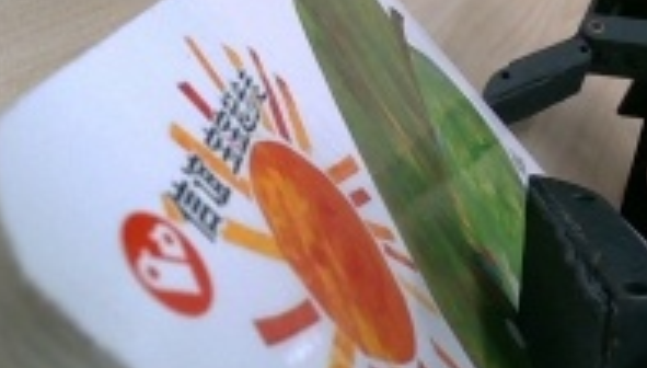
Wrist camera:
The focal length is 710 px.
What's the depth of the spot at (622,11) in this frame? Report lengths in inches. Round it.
The estimated depth of the spot at (622,11) from the camera is 10 in.
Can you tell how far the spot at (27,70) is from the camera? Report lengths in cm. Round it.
Measured from the camera, the spot at (27,70) is 13 cm away.
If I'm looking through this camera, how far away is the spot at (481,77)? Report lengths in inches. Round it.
In camera coordinates, the spot at (481,77) has a depth of 10 in.
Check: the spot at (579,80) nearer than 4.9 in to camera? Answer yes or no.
no
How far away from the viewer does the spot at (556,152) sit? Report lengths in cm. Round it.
The distance between the lens and the spot at (556,152) is 27 cm.
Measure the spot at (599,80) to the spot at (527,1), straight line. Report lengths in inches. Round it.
The segment joining the spot at (599,80) and the spot at (527,1) has a length of 2 in.
